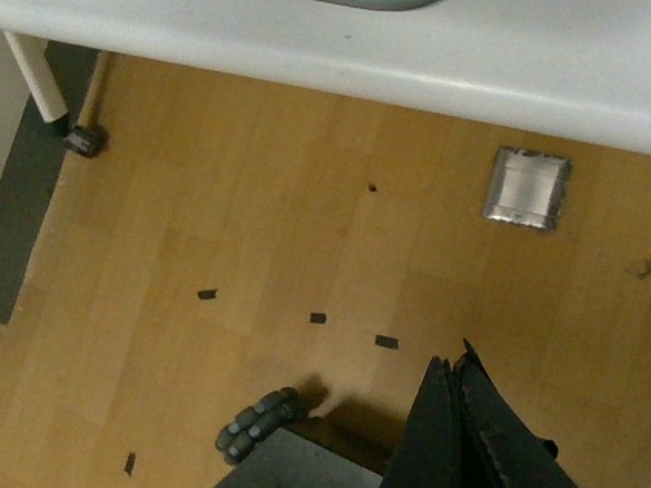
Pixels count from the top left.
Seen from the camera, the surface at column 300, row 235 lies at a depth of 41 inches.
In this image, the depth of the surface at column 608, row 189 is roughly 33 inches.
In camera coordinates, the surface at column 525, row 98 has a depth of 8 inches.
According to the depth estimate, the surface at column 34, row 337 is 50 inches from the camera.
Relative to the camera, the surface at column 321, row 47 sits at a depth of 10 inches.
